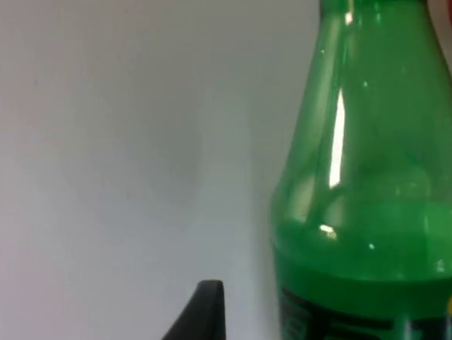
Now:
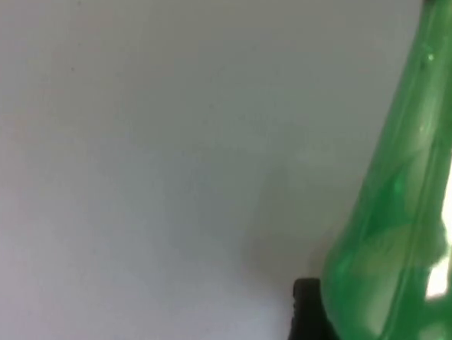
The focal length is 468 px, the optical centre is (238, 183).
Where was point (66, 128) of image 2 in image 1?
[111, 94]
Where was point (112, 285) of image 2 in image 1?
[140, 218]
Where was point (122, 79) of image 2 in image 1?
[155, 57]
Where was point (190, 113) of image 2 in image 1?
[204, 85]
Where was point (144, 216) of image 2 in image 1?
[167, 164]
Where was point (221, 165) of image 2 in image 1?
[226, 125]
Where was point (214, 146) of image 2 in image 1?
[222, 110]
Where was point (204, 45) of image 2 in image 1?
[216, 33]
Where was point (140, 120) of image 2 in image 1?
[167, 89]
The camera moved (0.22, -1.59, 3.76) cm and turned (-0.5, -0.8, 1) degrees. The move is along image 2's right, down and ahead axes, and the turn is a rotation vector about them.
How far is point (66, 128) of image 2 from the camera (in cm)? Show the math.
Same point in image 1: (111, 94)
Lens distortion: small
With the camera's turn undone = (111, 94) rotated by (0.5, 0.8, -1) degrees = (116, 92)
Shift in x = 116 - 66 = 50 px
Pixels from centre = 116 - 238 = -122 px
Depth = (focal length × move right - pixels from centre × move ahead) / shift = (468 × 0.22 - (-122) × 3.76) / 50 = (102.96 - (-458.72)) / 50 = 561.68 / 50 = 11.2 cm
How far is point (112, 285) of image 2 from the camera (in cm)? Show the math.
Same point in image 1: (140, 218)
Lens distortion: small
With the camera's turn undone = (140, 218) rotated by (0.5, 0.8, -1) degrees = (147, 215)
Shift in y = 215 - 285 = -70 px
Pixels from centre = 215 - 183 = 32 px
Depth = (focal length × move down - pixels from centre × move ahead) / shift = (468 × (-1.59) - 32 × 3.76) / (-70) = (-744.12 - 120.32) / (-70) = -864.44 / (-70) = 12.3 cm
